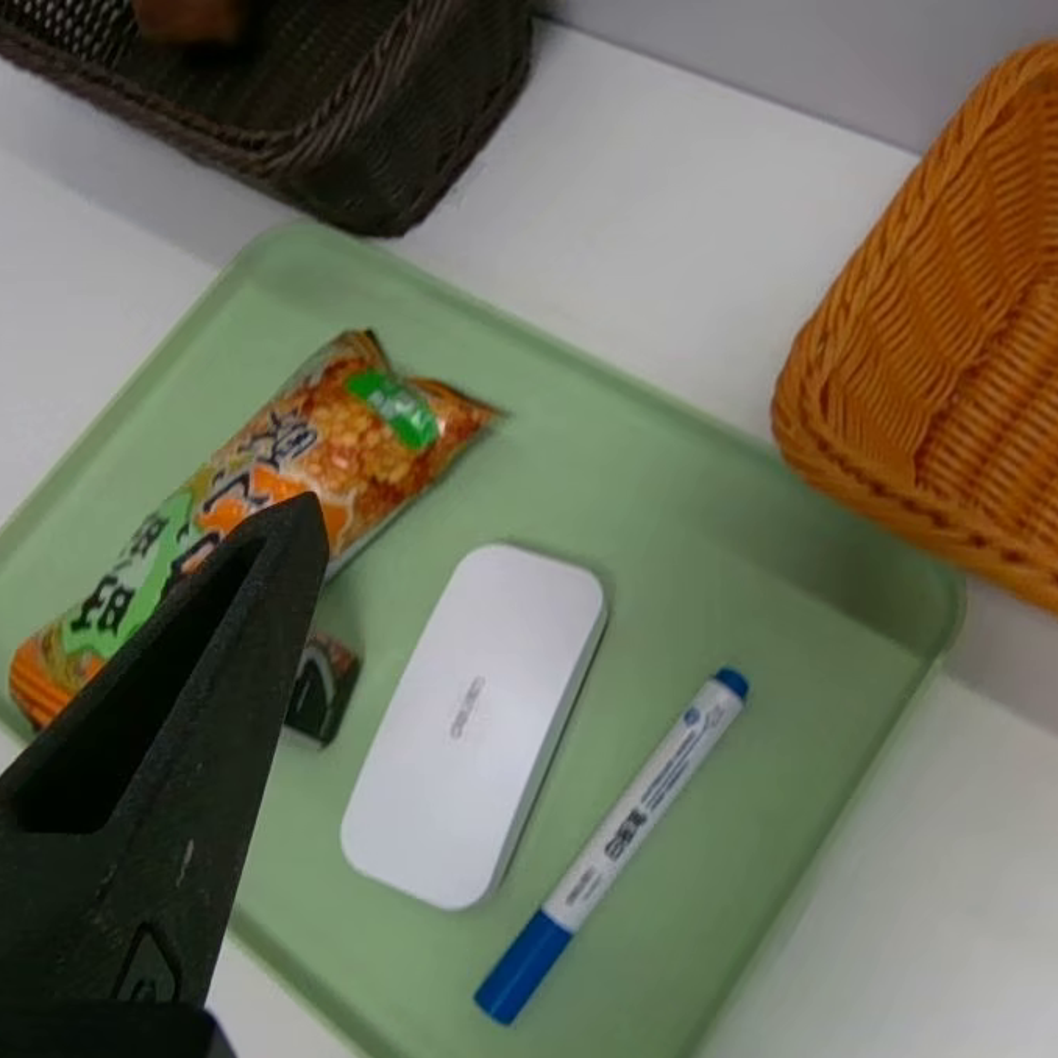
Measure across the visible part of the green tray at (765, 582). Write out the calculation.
Actual size ≈ 27.0 cm
Edge pixels: (242, 941), (622, 374)
Size in pixels = √((622 - 242)² + (941 - 374)²) = 683 px
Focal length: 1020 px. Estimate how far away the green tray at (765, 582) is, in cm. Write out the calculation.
Distance from the camera = focal length · actual size / size in pixels = 1020 · 27.0 / 683 = 40.3 cm
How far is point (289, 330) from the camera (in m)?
0.486
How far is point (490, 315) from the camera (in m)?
0.455
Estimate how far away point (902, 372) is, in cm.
37.2
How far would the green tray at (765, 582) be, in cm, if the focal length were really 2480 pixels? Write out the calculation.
Distance from the camera = focal length · actual size / size in pixels = 2480 · 27.0 / 683 = 98.0 cm
